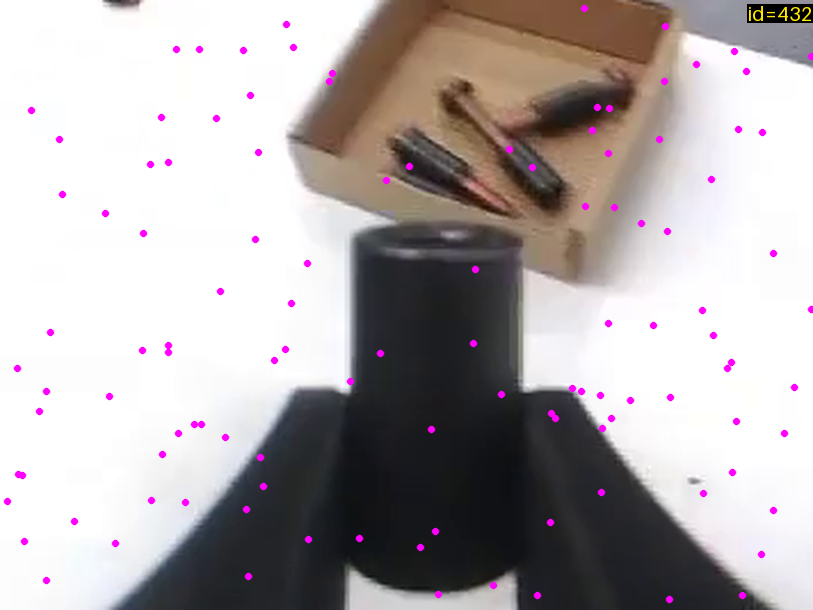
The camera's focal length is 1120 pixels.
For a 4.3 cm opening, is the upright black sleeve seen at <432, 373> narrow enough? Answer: Yes.
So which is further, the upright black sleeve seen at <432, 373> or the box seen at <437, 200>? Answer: The box.
